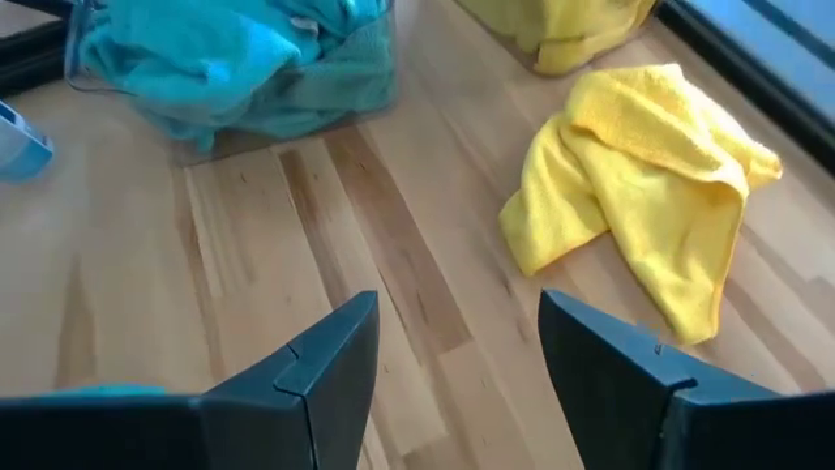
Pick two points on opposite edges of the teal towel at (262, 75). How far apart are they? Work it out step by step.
True span: about 22.9 cm
Edges: (101, 75), (393, 75)
Span in the image = 393 - 101 = 292 px
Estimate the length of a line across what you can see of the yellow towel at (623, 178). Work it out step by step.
True span: about 15.9 cm
Edges: (533, 140), (737, 228)
Span in the image = sqrt((737 - 533)^2 + (228 - 140)^2) = 222 px
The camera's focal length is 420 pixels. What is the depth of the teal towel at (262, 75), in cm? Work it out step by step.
Distance = focal length * true span / span in the image = 420 * 22.9 / 292 = 32.9 cm
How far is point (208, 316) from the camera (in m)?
0.33
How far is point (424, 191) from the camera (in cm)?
36.5
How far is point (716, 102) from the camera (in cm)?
38.0
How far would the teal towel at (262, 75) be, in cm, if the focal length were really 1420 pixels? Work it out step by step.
Distance = focal length * true span / span in the image = 1420 * 22.9 / 292 = 111.4 cm
